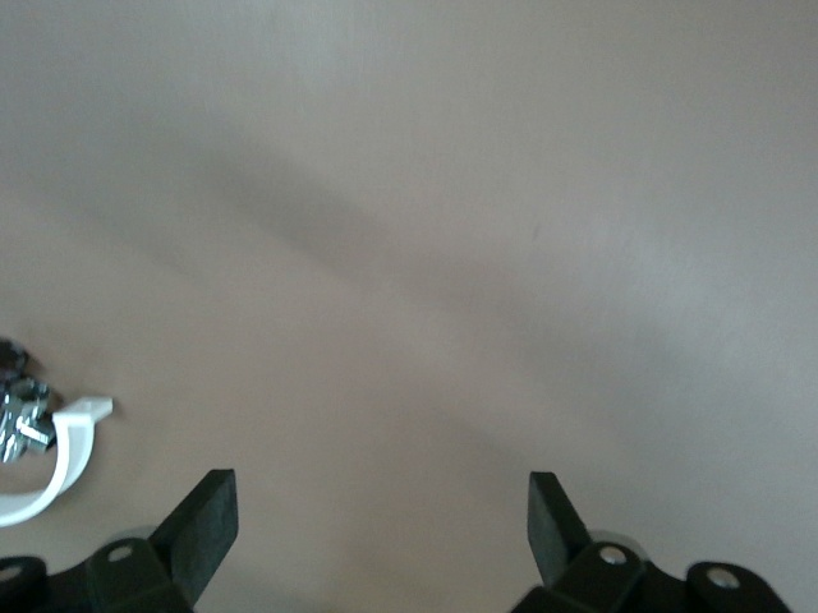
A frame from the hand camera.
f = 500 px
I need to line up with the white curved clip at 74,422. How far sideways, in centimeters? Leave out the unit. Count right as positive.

-21.0

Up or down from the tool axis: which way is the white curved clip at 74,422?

down

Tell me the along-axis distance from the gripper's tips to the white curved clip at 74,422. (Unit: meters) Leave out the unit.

0.153

